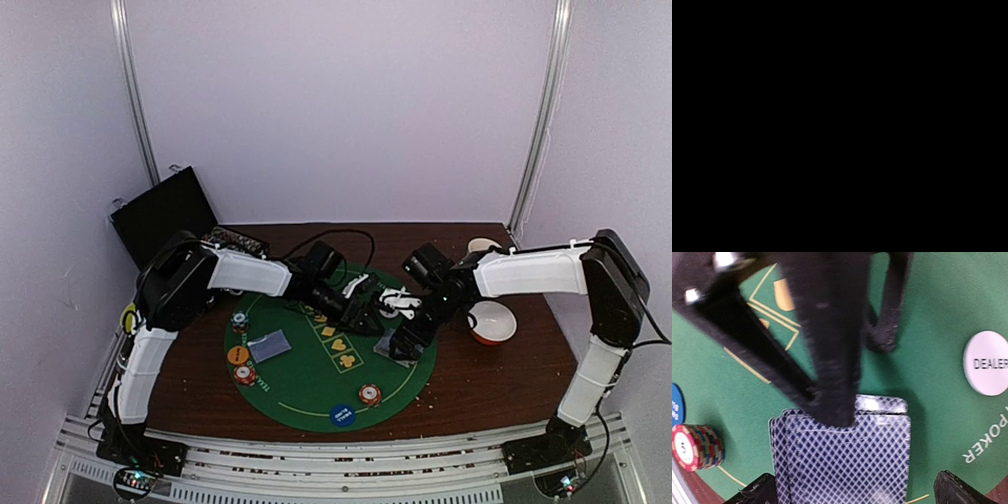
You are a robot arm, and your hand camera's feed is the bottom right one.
Question: What's the distance from my viewpoint to the white DEALER disc seen at <989, 362>? Use centimetres.
Answer: 11.1 centimetres

Question: I'm trying to aim at the white DEALER disc seen at <989, 362> — tell me the sideways and up/down shift. Use centimetres.
Answer: right: 9.5 centimetres, up: 5.7 centimetres

